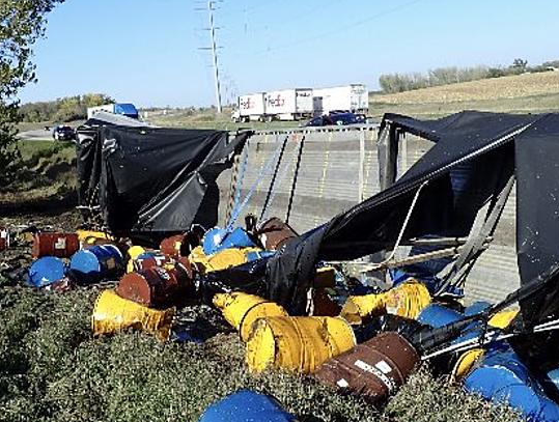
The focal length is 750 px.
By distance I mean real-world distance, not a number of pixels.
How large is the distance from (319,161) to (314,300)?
4.49 metres

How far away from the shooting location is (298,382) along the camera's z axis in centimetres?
484

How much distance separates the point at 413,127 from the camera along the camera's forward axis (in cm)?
887

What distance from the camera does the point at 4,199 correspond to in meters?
19.9

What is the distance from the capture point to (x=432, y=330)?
5741 millimetres

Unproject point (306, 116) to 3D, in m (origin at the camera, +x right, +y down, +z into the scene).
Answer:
(1.67, -5.84, 46.29)

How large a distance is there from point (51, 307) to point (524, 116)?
5.10 meters

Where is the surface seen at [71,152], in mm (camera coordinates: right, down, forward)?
(-7093, -1975, 25389)

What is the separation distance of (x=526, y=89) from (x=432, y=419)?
36.8 m

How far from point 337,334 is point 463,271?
8.02 feet

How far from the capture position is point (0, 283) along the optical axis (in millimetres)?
9038

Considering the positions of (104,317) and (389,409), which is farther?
(104,317)

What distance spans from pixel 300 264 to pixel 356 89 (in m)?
38.7

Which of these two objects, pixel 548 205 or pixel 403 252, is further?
pixel 403 252

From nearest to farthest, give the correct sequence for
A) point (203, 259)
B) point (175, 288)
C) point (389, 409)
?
point (389, 409), point (175, 288), point (203, 259)

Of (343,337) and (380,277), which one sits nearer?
(343,337)

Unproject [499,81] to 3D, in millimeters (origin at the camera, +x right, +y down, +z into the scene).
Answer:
(14024, -8263, 47753)

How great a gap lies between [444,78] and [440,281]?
185 feet

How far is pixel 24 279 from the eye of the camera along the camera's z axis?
9624 millimetres

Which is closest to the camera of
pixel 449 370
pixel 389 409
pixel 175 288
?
pixel 389 409

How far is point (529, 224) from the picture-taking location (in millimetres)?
5476

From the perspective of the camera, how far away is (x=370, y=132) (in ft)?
34.5

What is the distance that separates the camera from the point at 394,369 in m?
5.03
